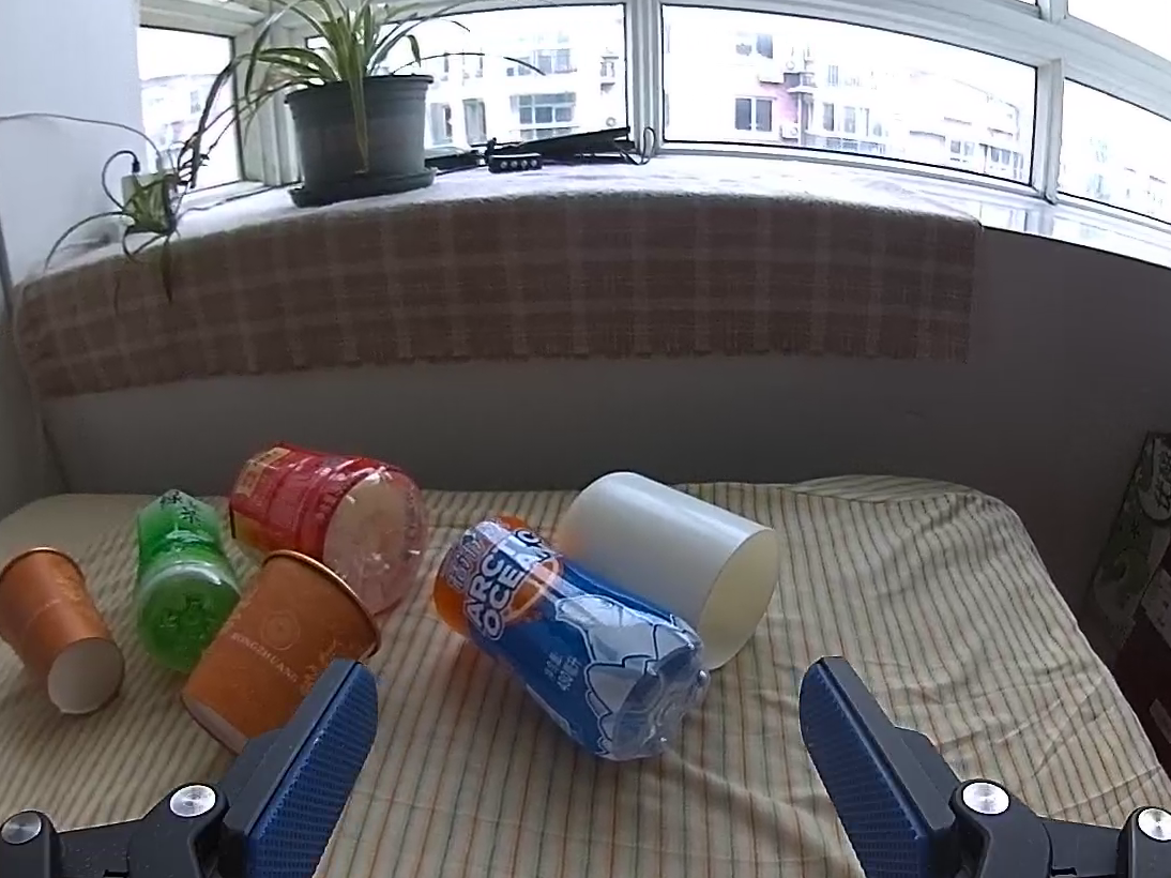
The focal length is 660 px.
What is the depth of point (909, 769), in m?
0.08
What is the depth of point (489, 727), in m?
0.28
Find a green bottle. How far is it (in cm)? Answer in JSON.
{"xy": [187, 591], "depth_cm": 28.1}
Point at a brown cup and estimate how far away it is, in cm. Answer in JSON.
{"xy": [301, 616], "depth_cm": 26.1}
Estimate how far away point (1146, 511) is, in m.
0.53
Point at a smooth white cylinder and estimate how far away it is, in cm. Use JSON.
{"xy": [669, 547], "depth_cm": 28.7}
